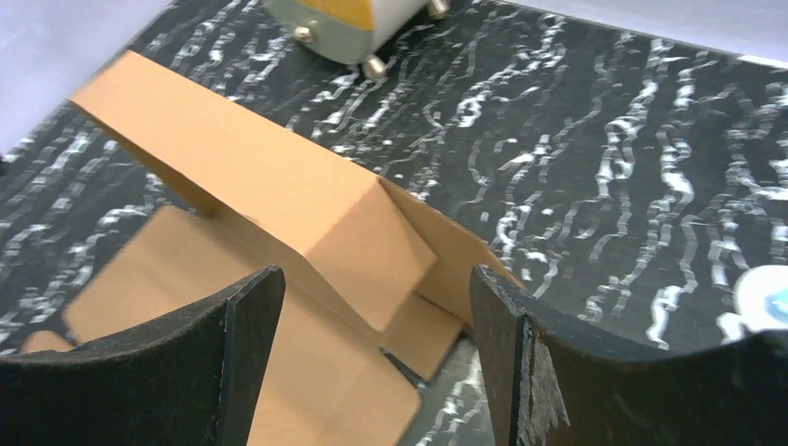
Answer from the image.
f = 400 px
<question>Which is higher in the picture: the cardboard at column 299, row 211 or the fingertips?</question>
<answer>The cardboard at column 299, row 211.</answer>
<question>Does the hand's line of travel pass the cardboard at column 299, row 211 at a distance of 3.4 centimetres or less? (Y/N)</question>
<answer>N</answer>
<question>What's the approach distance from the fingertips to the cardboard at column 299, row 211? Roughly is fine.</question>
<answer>Roughly 6 centimetres.</answer>
